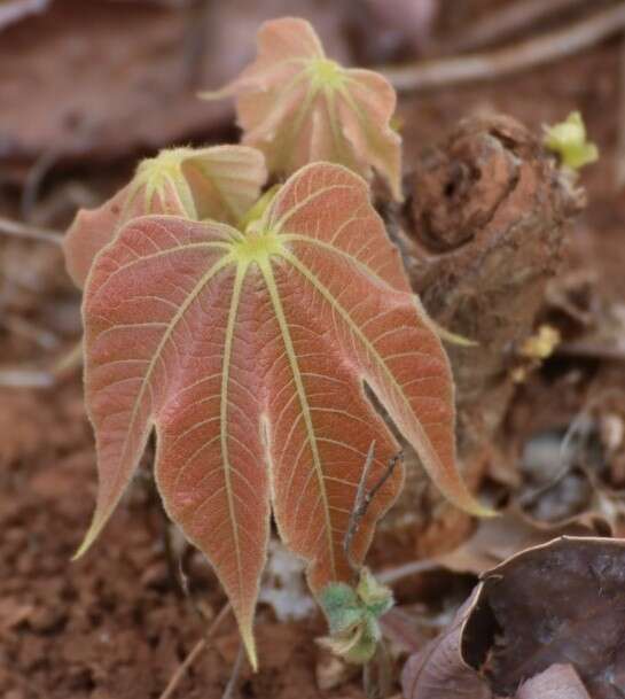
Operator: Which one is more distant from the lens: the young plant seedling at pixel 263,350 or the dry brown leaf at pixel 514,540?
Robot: The dry brown leaf lies farther out.
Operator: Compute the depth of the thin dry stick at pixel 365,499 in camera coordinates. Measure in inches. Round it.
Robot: 13 in, roughly.
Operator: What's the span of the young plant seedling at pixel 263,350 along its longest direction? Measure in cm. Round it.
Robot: About 12 cm.
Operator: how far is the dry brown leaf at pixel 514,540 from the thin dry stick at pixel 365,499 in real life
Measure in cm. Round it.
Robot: About 7 cm.
